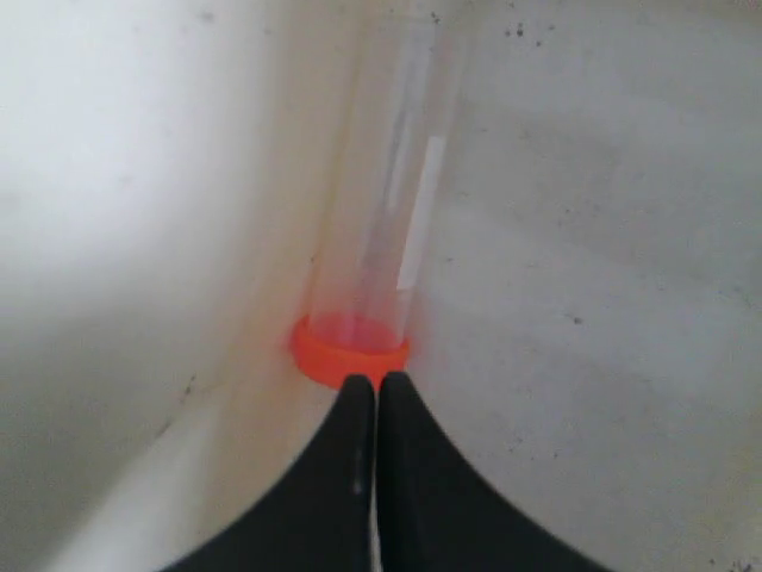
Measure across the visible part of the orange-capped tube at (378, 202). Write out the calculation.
Actual span ≈ 2.8 cm
Edges: (336, 192), (428, 215)
Apparent span = √((428 − 336)² + (215 − 192)²) = 95 px
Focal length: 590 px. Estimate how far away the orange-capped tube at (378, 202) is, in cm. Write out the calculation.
Distance from the camera = focal length × actual span / apparent span = 590 × 2.8 / 95 = 17.4 cm
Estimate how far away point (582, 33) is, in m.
0.15
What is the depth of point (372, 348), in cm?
16.6
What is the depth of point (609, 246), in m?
0.16
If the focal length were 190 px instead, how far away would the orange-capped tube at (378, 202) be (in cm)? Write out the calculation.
Distance from the camera = focal length × actual span / apparent span = 190 × 2.8 / 95 = 5.6 cm
